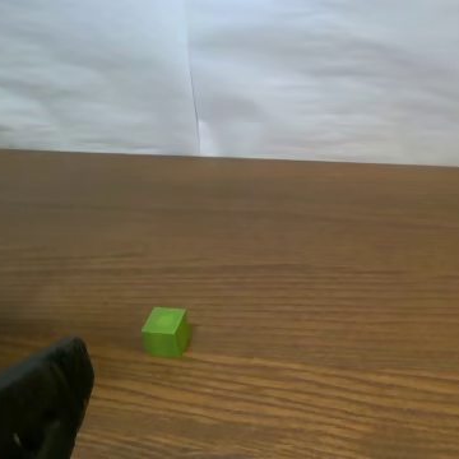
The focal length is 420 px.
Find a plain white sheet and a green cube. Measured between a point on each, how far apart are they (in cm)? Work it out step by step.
Plain white sheet: at (32, 74), depth ≈ 62.8 cm
Green cube: at (165, 330), depth ≈ 30.4 cm
Difference across the image ≈ 43.4 cm
Depth difference = 62.8 − 30.4 = 32.4 cm
Straight-line distance = √(difference across the image² + depth difference²) = √(43.4² + 32.4²) = 54.2 cm
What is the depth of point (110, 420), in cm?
27.4
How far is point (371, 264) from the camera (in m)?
0.419
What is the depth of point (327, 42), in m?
0.553
